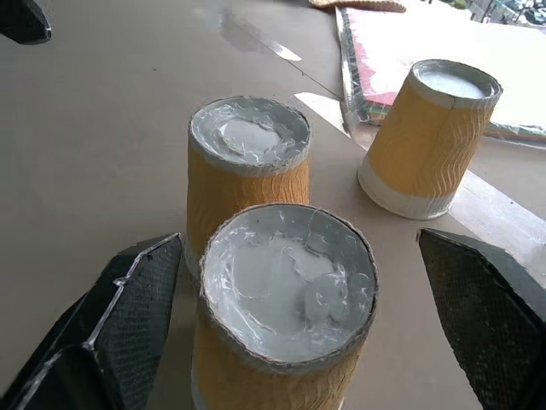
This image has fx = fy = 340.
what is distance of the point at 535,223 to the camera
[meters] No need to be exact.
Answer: 0.24
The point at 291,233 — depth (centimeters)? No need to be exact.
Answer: 9
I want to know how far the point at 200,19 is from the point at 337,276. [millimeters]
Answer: 454
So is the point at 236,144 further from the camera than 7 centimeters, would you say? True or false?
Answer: true
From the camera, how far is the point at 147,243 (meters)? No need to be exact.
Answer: 0.09
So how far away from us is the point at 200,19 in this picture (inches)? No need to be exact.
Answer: 17
